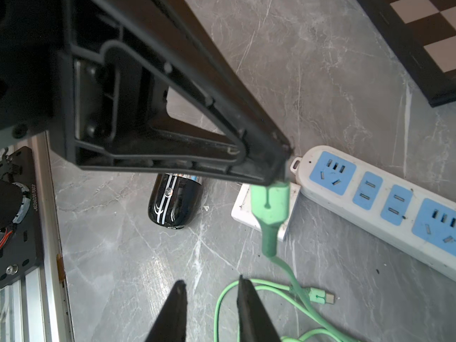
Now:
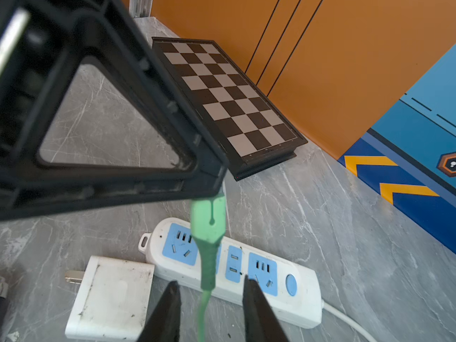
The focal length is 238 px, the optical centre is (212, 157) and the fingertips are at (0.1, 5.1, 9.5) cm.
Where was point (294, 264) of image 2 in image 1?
out of view
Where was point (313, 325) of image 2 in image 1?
out of view
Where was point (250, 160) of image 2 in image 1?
out of view
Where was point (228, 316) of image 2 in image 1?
[380, 254]
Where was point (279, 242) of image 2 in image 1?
out of view
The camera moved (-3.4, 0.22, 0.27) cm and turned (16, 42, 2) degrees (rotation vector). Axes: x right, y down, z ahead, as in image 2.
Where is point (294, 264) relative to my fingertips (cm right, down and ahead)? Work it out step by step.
Same point in image 1: out of view, so can't triangulate
Depth by eye ≈ 27.0 cm
Right of the camera ≈ 9.3 cm
Down from the camera ≈ 11.4 cm
Offset = (right, down, depth) − fingertips = (9.3, 11.4, 27.0) − (0.1, 5.1, 9.5) = (9.2, 6.3, 17.5) cm
Would the fingertips close on that exact spot? no
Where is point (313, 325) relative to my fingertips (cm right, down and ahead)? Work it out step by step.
Same point in image 1: out of view, so can't triangulate
Depth by eye ≈ 24.6 cm
Right of the camera ≈ 10.5 cm
Down from the camera ≈ 16.3 cm
Offset = (right, down, depth) − fingertips = (10.5, 16.3, 24.6) − (0.1, 5.1, 9.5) = (10.4, 11.2, 15.1) cm
Would the fingertips close on that exact spot? no
